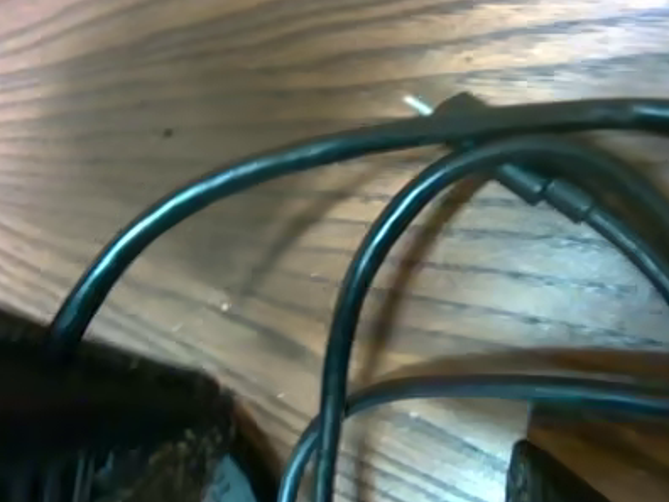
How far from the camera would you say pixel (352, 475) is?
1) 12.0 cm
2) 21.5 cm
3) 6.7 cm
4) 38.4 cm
1

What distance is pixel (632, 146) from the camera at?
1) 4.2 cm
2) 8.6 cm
2

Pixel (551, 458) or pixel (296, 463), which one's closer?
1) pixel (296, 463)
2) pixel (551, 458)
2

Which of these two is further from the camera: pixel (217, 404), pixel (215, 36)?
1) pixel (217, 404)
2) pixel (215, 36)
2

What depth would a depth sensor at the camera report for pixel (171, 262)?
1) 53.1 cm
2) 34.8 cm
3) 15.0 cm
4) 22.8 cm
3

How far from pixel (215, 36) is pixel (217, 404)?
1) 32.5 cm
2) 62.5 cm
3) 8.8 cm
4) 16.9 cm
3

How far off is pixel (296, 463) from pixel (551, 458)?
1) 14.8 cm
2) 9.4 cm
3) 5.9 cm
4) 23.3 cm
3

